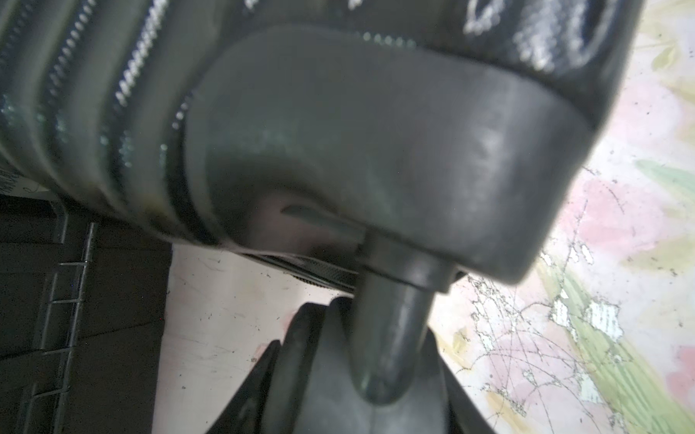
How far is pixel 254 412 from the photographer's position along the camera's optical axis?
66mm

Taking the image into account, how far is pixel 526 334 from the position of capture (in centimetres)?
21.7

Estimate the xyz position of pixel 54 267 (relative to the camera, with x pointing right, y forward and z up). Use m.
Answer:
(-0.204, 0.183, -0.033)

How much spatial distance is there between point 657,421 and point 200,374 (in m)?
0.39

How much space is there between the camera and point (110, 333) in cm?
22.3

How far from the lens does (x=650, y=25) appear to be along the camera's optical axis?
228 mm

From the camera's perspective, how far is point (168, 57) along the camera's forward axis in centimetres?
5.1

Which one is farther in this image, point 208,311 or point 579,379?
point 208,311

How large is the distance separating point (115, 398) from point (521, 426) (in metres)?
0.34

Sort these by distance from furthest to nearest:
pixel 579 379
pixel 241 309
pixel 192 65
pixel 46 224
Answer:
pixel 241 309 → pixel 579 379 → pixel 46 224 → pixel 192 65

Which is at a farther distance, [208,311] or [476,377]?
[208,311]

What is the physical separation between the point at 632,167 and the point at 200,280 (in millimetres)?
429

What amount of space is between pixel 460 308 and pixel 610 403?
0.12 meters

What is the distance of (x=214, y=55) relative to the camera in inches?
1.96

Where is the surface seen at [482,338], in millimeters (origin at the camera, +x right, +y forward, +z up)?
(116, 224, -97)

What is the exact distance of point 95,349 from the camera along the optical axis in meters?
0.21

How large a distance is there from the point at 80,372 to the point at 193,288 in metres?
0.11

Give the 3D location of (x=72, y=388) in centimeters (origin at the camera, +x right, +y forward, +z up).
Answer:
(-20.2, 19.5, -11.8)

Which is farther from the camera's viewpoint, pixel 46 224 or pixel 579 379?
pixel 579 379

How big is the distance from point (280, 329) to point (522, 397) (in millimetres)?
219

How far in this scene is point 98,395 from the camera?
8.45 inches

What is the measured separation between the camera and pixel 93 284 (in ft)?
0.68

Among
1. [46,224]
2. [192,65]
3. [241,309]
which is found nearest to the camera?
[192,65]
